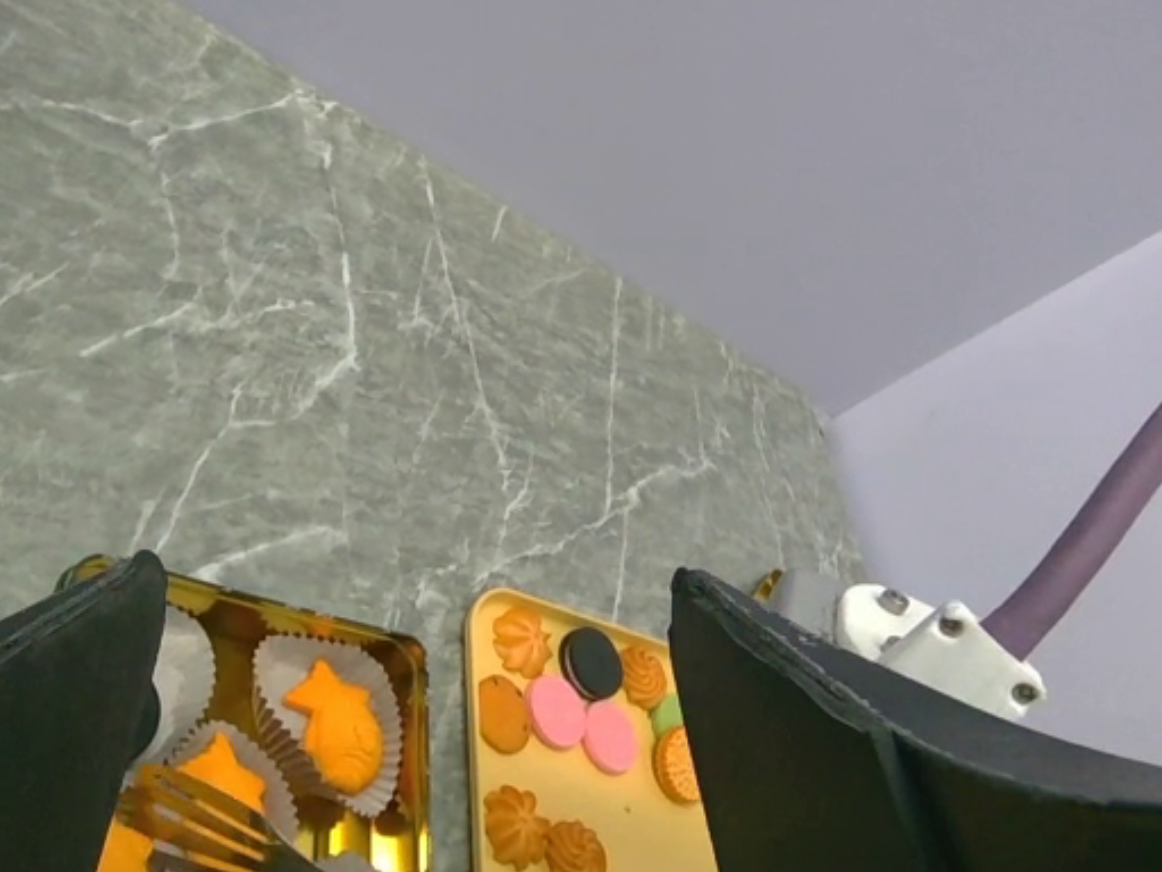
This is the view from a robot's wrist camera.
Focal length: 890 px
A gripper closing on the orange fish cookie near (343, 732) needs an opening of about 0.035 m.
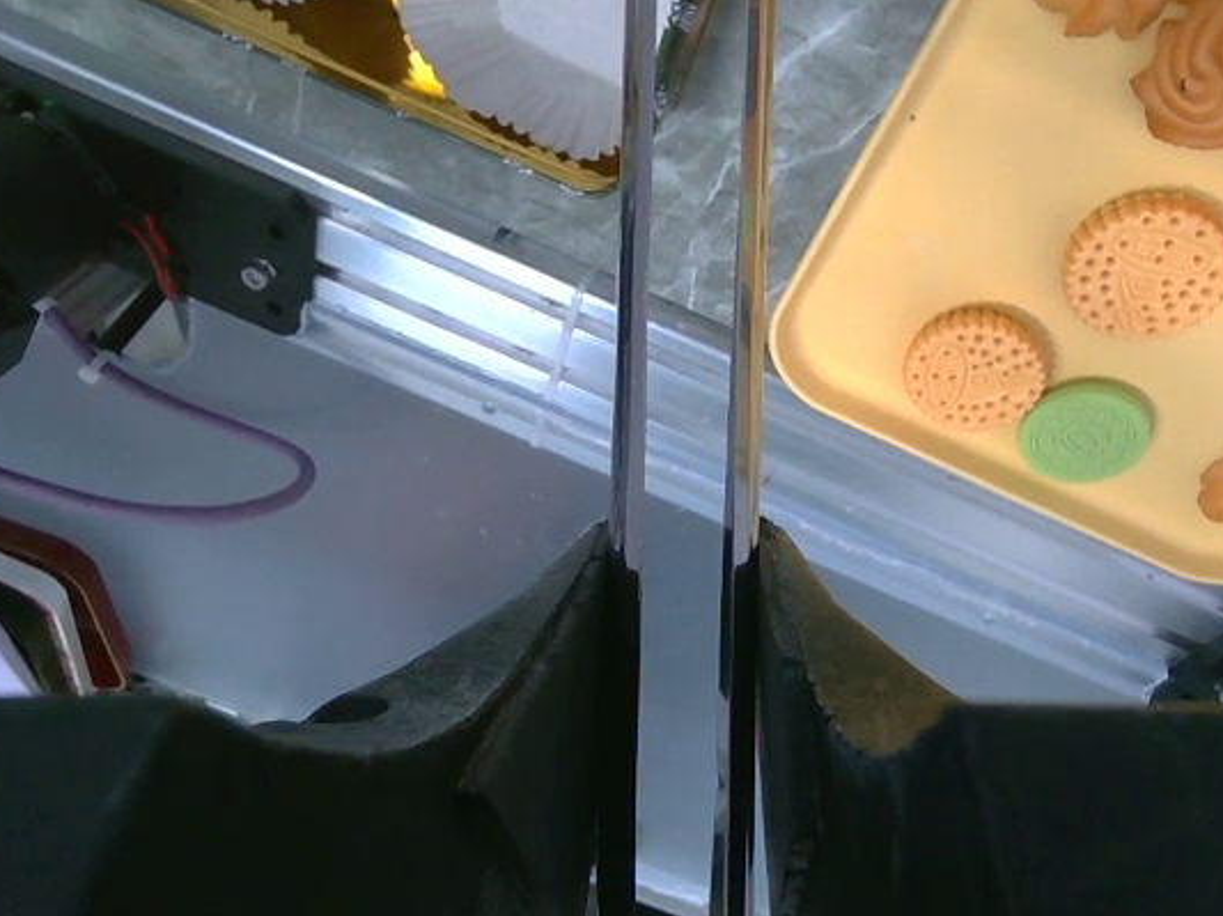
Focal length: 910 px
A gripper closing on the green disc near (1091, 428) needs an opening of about 0.044 m.
